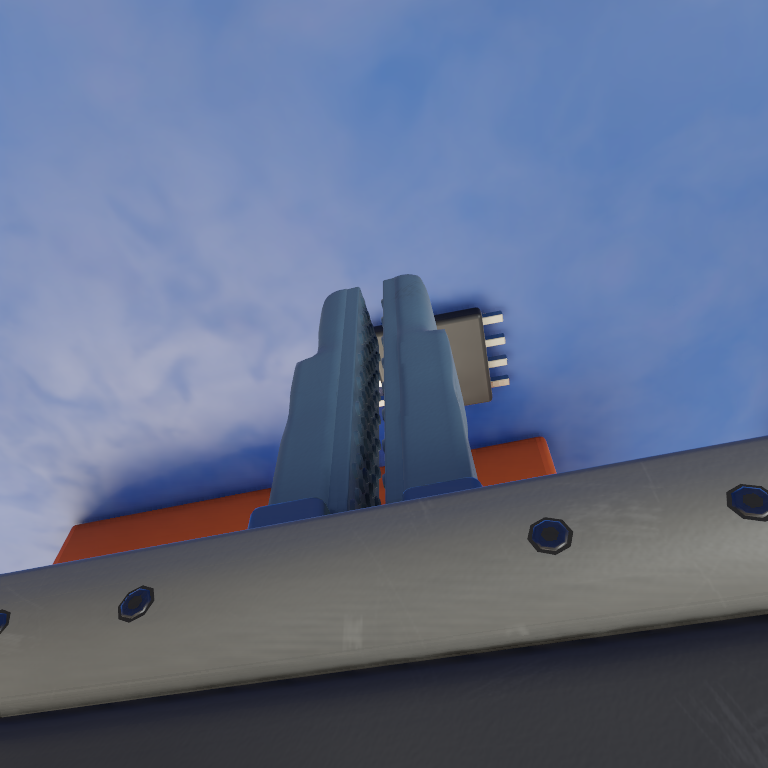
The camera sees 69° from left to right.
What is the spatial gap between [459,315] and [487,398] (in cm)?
4.7

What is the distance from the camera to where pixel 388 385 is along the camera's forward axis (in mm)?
111

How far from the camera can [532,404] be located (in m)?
0.279

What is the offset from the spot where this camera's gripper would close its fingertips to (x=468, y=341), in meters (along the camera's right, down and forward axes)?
(0.038, 0.001, 0.092)

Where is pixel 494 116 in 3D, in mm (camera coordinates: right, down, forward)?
(39, -94, 197)

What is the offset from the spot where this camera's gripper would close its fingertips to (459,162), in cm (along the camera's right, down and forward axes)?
(2.9, -6.2, 5.3)

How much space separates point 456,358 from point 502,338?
0.073 ft

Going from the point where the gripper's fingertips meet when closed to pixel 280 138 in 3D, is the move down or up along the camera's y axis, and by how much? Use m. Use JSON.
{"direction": "up", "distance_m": 0.069}

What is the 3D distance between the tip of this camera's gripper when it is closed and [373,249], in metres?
0.082

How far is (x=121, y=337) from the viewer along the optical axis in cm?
25.4

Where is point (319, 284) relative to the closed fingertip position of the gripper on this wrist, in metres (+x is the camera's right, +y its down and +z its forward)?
(-0.026, -0.023, 0.084)

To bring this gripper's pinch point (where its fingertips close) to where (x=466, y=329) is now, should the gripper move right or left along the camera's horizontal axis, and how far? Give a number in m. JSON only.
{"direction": "right", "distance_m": 0.036}

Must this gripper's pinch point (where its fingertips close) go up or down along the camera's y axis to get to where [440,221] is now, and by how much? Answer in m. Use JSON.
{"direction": "up", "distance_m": 0.044}

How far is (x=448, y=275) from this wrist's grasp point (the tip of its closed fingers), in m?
0.090

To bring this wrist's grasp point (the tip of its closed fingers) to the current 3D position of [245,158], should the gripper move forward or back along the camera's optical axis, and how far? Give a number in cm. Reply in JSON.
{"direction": "forward", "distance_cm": 5.2}

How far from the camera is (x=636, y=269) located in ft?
0.765

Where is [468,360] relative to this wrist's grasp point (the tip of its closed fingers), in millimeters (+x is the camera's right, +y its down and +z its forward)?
(39, 9, 98)

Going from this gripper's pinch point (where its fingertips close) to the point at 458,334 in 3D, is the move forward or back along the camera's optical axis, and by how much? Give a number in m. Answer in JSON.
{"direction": "forward", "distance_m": 0.090}

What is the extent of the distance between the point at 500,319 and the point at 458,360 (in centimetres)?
2.6

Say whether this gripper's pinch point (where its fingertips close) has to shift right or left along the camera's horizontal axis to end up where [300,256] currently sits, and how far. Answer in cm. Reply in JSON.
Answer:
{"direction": "left", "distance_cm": 3.3}
